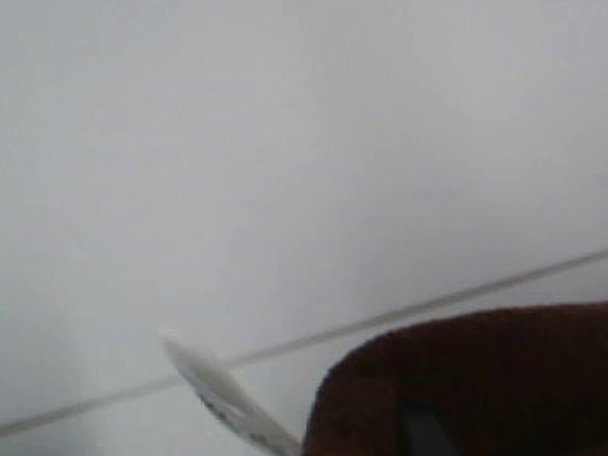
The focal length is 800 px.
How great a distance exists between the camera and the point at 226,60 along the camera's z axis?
0.507 meters

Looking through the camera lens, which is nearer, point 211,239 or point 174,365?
point 174,365

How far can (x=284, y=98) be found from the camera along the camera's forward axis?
485mm

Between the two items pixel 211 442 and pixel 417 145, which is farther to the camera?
pixel 417 145

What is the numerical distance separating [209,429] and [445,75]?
0.246 meters

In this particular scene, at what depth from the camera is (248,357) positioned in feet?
1.321

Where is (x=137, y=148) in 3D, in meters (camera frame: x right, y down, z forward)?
(-0.096, -0.046, 0.480)

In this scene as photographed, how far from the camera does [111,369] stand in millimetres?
410

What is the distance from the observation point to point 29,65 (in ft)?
1.729

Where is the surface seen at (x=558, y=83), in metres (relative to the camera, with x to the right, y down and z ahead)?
(0.150, -0.085, 0.463)

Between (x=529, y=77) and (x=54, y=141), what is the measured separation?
0.283m

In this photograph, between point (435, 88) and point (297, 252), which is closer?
point (297, 252)

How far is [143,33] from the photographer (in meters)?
0.529

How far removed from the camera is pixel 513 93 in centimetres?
46.4

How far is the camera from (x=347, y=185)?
44.6 cm

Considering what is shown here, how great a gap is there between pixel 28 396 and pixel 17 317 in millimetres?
46

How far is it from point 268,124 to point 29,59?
0.165 meters
